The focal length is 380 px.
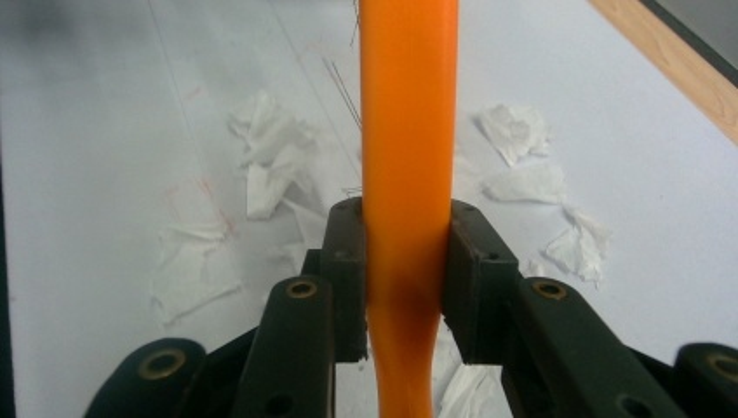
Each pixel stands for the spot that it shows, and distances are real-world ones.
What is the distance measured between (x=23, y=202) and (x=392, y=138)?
24.3cm

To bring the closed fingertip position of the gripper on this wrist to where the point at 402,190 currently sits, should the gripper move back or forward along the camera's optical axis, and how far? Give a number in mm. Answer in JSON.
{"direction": "back", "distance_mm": 23}

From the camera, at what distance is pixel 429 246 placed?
0.09 m

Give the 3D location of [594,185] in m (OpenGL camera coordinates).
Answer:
(0.162, 0.016, -0.269)

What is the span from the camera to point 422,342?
0.10 meters

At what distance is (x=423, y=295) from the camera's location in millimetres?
95

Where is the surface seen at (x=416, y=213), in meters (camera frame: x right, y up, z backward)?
(0.012, -0.001, -0.090)

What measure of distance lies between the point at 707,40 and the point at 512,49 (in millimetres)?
1538

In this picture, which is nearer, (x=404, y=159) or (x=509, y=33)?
(x=404, y=159)

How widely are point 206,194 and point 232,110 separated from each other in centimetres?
6.8

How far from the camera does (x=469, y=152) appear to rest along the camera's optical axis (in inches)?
10.62

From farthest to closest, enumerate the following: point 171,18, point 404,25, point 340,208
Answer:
point 171,18, point 340,208, point 404,25

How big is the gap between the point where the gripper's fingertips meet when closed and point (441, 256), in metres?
0.02

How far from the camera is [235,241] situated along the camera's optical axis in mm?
221

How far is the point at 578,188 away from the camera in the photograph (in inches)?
10.47

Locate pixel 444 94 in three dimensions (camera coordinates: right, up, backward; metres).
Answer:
(0.017, 0.025, -0.085)

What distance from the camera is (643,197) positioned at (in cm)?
27.0

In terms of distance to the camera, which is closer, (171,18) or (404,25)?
(404,25)

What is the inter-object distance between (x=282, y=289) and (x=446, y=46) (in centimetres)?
6.2

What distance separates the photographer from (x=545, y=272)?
23.4 centimetres

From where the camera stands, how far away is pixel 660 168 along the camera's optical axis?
0.932ft

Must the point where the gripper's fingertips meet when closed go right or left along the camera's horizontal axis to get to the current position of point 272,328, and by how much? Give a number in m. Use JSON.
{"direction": "left", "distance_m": 0.024}

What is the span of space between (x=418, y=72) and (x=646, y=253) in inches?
9.72

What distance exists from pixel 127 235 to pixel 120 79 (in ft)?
0.41

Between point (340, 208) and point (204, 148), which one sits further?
point (204, 148)

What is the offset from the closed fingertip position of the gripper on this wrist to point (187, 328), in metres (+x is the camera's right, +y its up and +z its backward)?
(-0.103, -0.056, -0.083)

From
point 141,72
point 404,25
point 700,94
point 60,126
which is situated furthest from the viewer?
point 700,94
